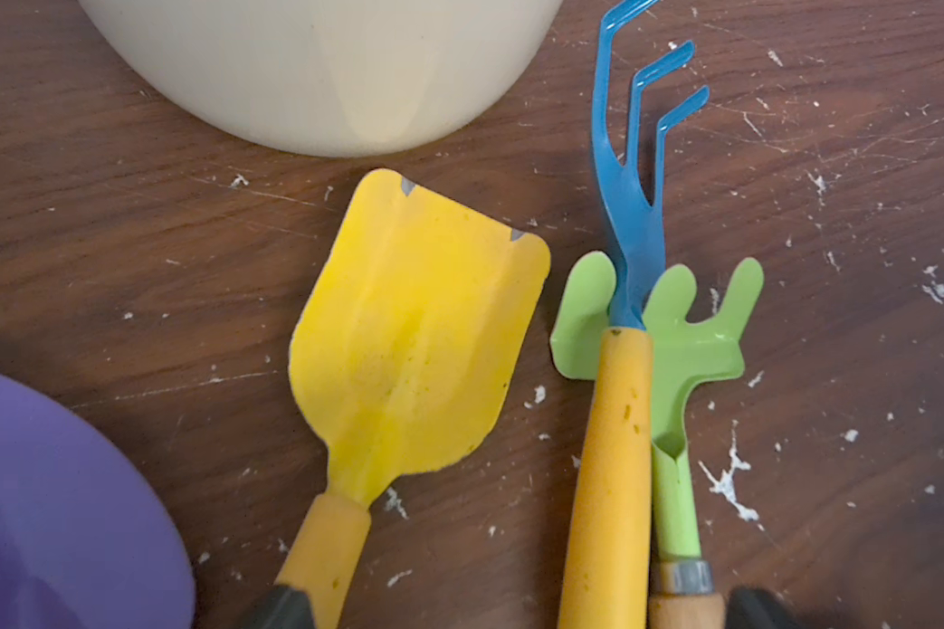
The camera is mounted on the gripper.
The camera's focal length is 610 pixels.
### Would a move to the left bring the gripper in line with the purple pointed trowel? True or false?
true

### would 2 cm of forward travel leave the gripper short of the purple pointed trowel
True or false?
true

